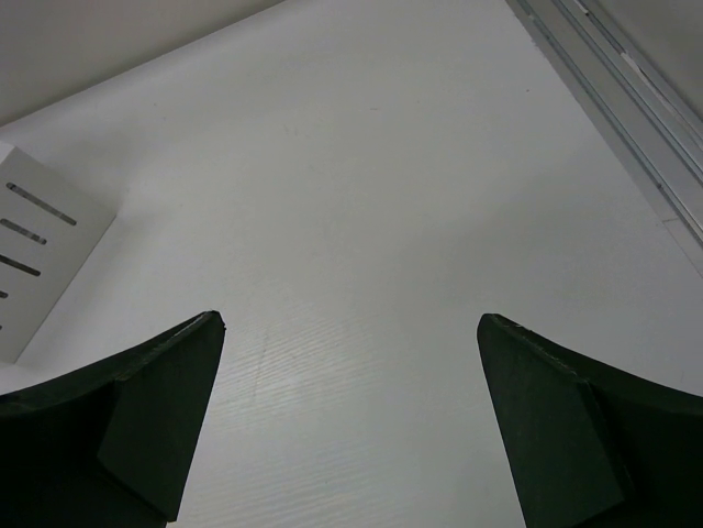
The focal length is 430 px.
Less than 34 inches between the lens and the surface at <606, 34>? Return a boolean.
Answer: true
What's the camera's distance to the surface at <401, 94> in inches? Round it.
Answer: about 18 inches
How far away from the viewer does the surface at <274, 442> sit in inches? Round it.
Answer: about 14 inches
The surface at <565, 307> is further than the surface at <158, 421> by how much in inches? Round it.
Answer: about 9 inches
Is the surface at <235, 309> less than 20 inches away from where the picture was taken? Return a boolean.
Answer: true
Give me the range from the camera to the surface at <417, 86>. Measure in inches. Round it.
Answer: about 18 inches
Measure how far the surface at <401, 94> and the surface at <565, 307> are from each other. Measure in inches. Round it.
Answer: about 11 inches
